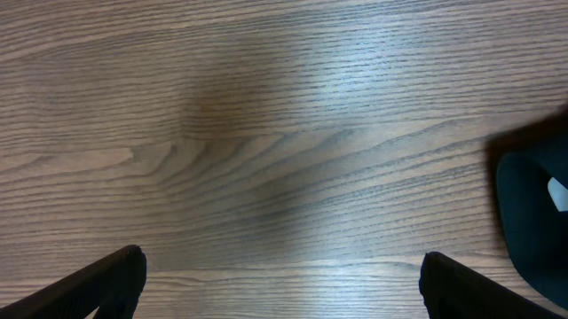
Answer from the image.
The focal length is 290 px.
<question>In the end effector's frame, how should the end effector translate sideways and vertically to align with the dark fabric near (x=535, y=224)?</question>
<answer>21.1 centimeters to the right, 8.2 centimeters down</answer>
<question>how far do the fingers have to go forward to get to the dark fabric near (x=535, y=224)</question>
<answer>12.2 centimeters</answer>
